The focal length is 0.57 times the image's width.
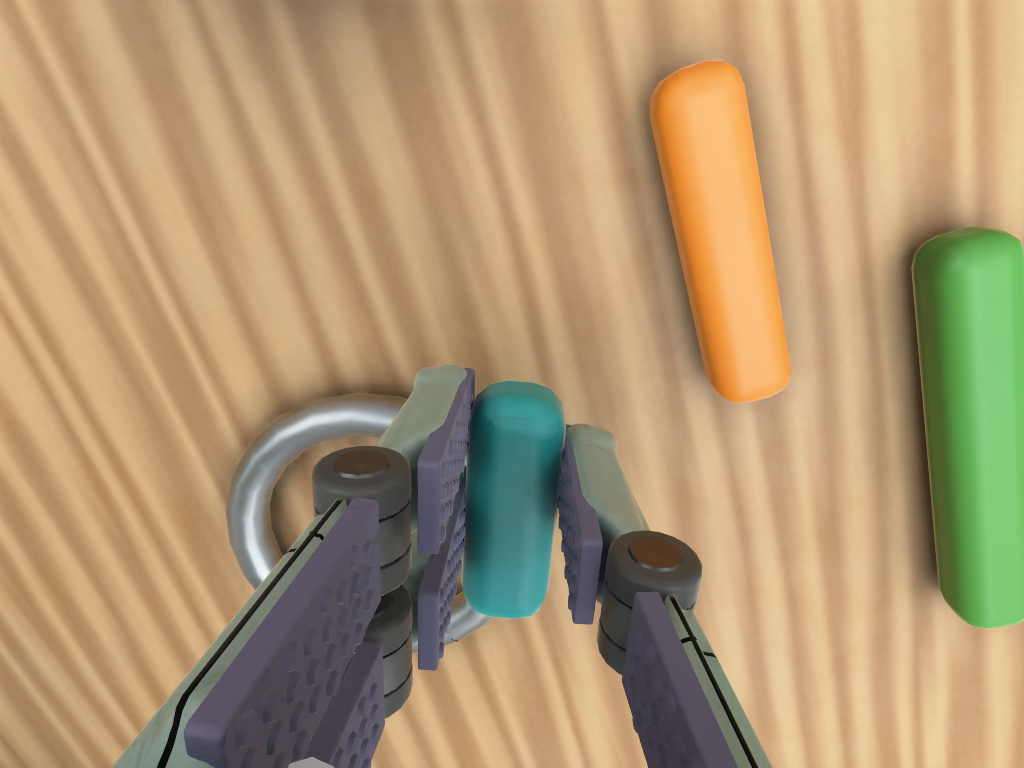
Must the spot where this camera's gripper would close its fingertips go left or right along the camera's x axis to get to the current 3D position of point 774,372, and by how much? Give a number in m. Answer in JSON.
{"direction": "right", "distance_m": 0.071}

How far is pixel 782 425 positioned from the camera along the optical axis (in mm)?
189

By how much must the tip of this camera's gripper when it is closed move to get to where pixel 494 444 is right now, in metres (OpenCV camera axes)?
(-0.004, -0.011, -0.004)

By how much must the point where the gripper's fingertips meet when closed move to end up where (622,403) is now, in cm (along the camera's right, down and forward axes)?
(3.5, -1.7, 5.9)

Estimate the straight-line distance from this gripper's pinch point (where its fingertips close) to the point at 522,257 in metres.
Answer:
0.075

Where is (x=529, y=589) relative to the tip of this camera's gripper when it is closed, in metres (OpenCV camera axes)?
(0.004, 0.025, 0.010)

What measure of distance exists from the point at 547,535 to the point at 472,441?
29mm

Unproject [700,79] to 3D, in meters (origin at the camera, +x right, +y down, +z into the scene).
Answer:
(0.044, -0.070, 0.137)

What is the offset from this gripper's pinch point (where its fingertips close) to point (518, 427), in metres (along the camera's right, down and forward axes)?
(0.001, -0.014, -0.005)

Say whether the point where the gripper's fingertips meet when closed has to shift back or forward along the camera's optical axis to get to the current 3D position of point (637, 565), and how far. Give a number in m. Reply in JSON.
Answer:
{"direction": "back", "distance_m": 0.038}

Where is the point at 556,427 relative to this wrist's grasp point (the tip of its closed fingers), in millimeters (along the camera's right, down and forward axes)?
(9, -14, -3)

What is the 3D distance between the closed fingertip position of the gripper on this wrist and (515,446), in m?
0.011

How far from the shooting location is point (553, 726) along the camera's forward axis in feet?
0.795

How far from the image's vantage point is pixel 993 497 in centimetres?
17.0

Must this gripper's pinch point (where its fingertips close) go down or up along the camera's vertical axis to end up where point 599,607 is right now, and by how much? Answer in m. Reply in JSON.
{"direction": "down", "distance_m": 0.059}

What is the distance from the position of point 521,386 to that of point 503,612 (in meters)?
0.055

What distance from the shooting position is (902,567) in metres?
0.206

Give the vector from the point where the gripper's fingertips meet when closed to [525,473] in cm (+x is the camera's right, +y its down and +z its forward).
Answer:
(0.3, -0.4, -0.2)

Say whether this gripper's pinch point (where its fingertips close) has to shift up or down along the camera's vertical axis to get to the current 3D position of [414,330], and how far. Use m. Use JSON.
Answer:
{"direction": "up", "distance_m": 0.040}

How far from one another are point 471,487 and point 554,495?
0.062 feet
